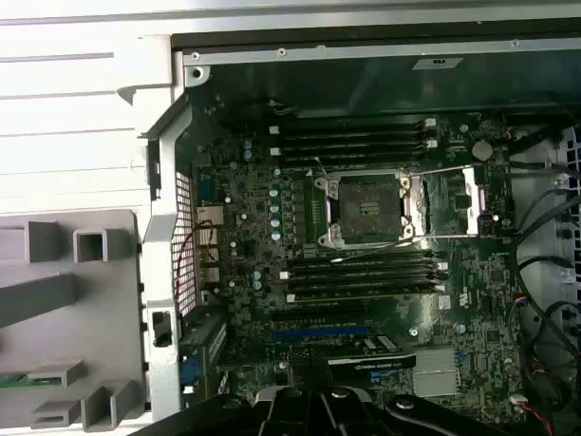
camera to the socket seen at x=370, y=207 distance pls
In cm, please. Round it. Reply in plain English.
I'd estimate 36 centimetres.
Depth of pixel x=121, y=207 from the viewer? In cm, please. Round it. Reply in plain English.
Around 38 centimetres.
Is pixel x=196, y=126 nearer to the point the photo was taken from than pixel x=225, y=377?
yes
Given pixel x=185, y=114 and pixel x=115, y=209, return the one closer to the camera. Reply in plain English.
Going with pixel x=185, y=114.
